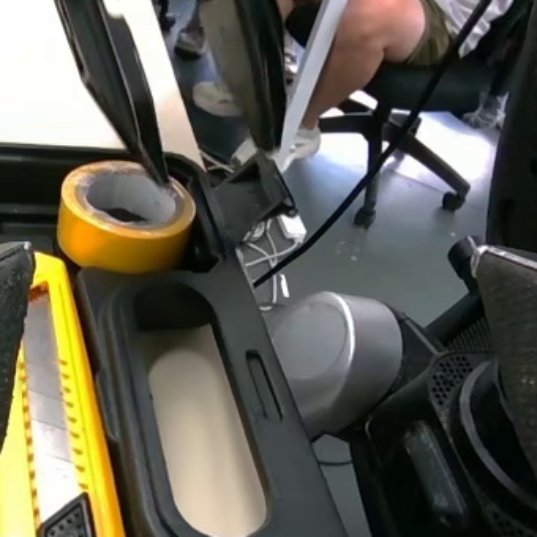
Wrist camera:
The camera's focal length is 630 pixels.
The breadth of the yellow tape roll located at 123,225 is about 0.045 m.
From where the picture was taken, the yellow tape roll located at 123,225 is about 0.213 m away.
